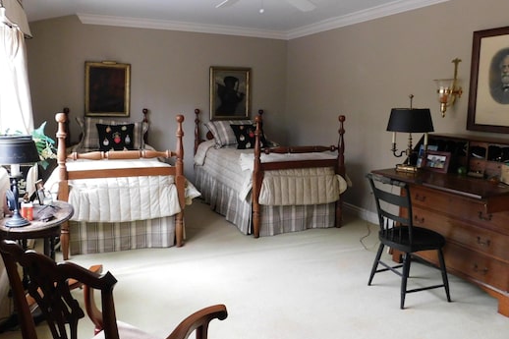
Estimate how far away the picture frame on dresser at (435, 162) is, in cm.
348.0
